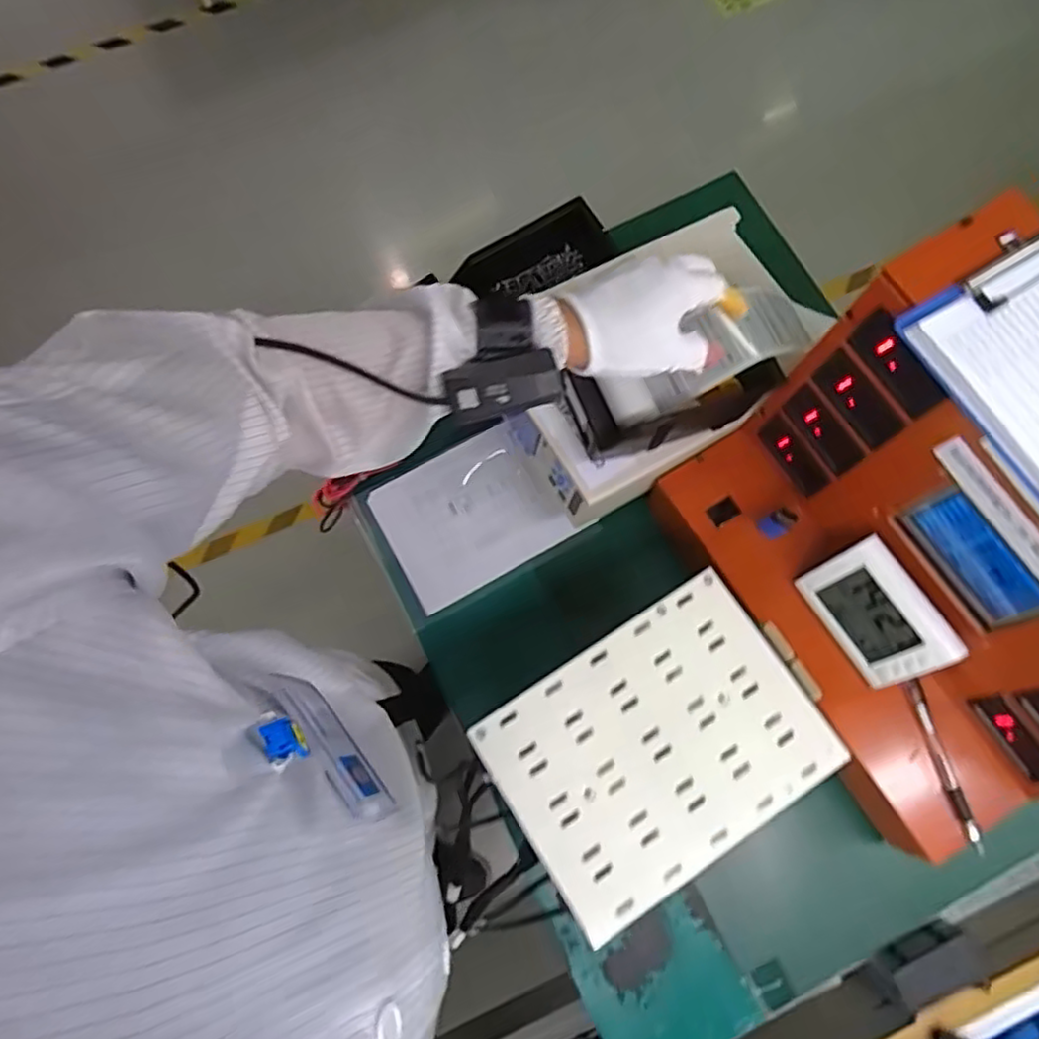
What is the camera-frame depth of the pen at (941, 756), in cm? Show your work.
Edges: (909, 681), (979, 852)
True span across the view ≈ 15.7 cm
Span in the image = sqrt((979 - 909)^2 + (852 - 681)^2) = 185 px
Focal length ≈ 670 px
Distance from the camera = focal length * true span / span in the image = 670 * 15.7 / 185 = 56.9 cm
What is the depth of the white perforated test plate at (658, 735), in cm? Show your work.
Edges: (531, 846), (791, 671)
True span across the view ≈ 23.9 cm
Span in the image = sqrt((791 - 531)^2 + (846 - 671)^2) = 313 px
Distance from the camera = focal length * true span / span in the image = 670 * 23.9 / 313 = 51.2 cm
